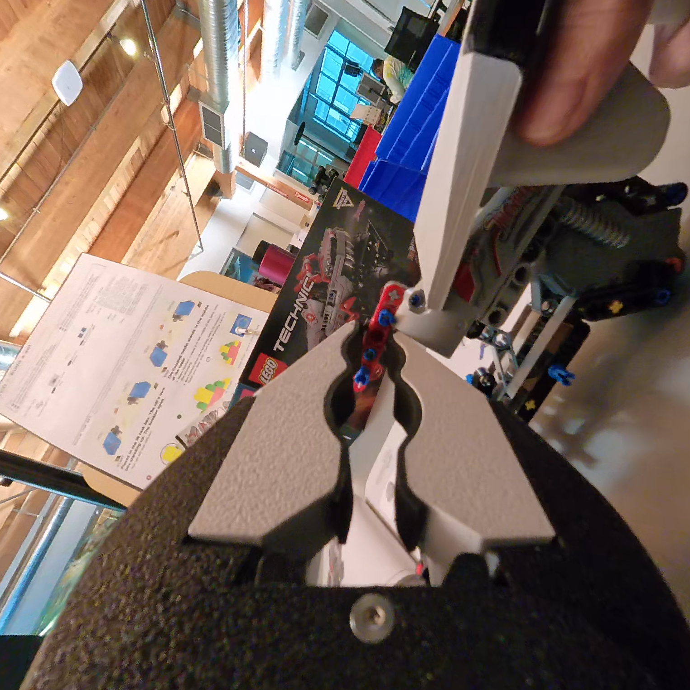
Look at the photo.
- camera-to-box at column 341, row 272 distance: 16.5 in
- camera-to-model at column 600, row 243 distance: 4.8 in
- camera-to-short red beam at column 374, row 347 distance: 5.4 in
- camera-to-printed sheet at column 129, row 366 distance: 22.0 in
- camera-to-point at column 111, row 233 distance: 209.8 in
- camera-to-point at column 178, row 34 distance: 184.7 in
- z offset the point at column 126, row 277 from the point at column 329, row 410: 20.7 in
- lens-to-point at column 641, row 113 distance: 3.7 in
